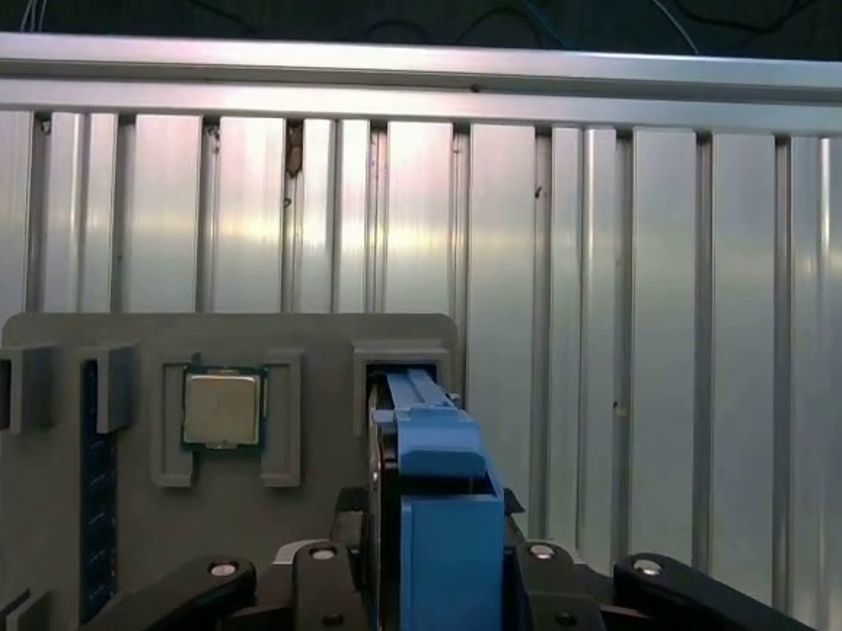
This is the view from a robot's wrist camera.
- the small square silver chip span across (centimetres): 3
- the small square silver chip distance from lens (centimetres): 25
